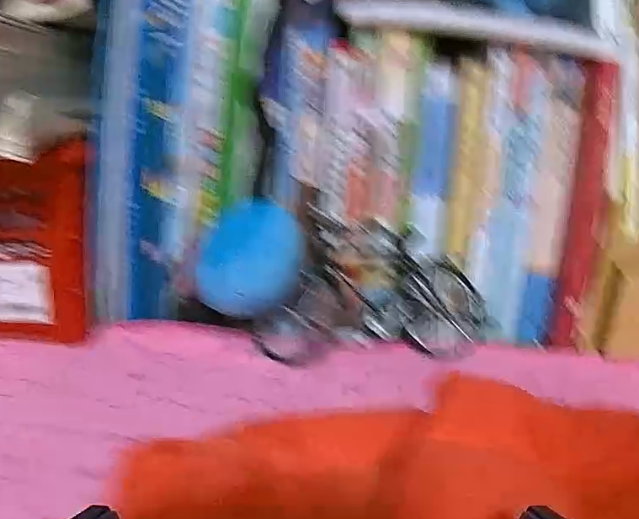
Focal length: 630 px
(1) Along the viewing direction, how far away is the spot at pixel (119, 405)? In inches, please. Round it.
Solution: About 13 inches.
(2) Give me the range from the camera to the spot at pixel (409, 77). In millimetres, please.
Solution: Depth: 425 millimetres.
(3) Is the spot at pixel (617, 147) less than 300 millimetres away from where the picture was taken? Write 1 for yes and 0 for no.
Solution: 0
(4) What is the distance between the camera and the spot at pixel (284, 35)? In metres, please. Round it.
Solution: Looks like 0.40 metres.
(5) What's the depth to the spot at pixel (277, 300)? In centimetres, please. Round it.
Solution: The depth is 40 centimetres.
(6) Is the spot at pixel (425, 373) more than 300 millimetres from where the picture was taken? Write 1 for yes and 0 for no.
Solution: 1
